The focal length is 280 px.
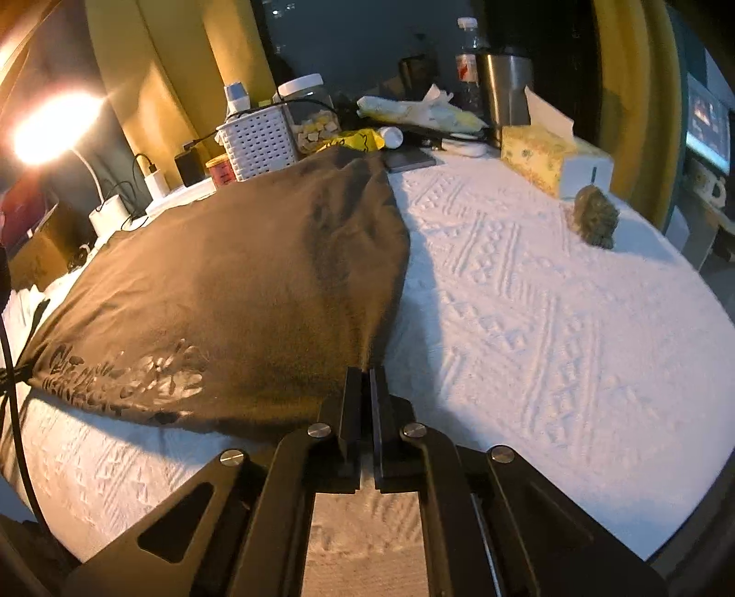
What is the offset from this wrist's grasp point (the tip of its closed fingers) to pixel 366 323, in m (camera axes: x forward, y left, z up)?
(0.021, 0.000, 0.024)

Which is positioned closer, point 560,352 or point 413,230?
point 560,352

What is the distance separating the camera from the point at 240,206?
29.0 cm

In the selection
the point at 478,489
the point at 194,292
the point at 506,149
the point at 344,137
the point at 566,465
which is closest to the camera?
the point at 478,489

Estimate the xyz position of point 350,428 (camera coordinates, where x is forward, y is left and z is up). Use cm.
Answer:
(8.0, 0.4, -3.9)

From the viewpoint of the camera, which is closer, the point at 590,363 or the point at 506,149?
the point at 590,363

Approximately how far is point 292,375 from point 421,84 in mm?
716

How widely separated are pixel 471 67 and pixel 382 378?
0.469 metres

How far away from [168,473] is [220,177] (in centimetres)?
41.8

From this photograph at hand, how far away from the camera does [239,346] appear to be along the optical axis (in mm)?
150

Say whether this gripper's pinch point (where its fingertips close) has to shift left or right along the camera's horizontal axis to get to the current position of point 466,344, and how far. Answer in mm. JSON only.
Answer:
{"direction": "right", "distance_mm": 53}

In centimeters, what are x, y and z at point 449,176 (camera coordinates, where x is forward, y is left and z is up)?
(28.9, -9.5, 13.9)

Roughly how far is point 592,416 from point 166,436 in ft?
0.774

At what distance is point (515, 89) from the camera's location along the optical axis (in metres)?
0.262

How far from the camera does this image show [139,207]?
0.459m

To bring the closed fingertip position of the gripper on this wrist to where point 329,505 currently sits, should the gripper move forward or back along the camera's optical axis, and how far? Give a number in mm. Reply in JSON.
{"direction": "back", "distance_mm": 31}

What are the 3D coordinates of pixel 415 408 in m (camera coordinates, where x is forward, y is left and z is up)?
(0.125, -0.024, -0.051)

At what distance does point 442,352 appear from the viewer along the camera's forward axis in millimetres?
143

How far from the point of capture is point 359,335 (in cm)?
14.5

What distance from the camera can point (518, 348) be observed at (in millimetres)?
133

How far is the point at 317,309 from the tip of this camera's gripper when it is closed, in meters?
0.052

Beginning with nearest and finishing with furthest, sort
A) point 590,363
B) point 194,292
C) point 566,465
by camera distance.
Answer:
point 566,465 < point 590,363 < point 194,292

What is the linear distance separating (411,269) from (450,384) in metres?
0.087

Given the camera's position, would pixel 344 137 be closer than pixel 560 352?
No

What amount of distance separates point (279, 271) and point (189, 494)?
158mm

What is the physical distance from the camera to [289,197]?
0.273 metres

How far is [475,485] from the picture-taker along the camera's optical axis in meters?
0.061
